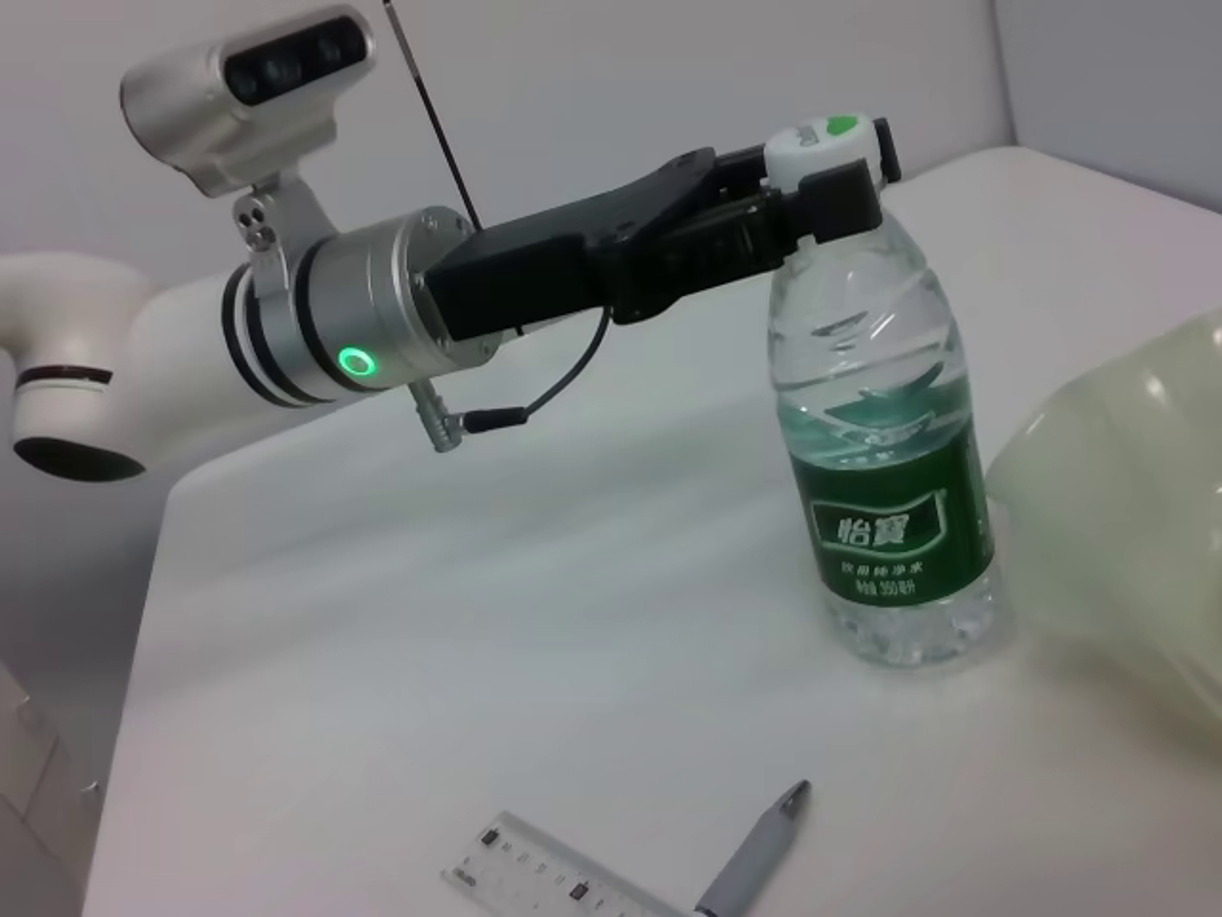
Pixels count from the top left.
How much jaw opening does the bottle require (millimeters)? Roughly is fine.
54 mm.

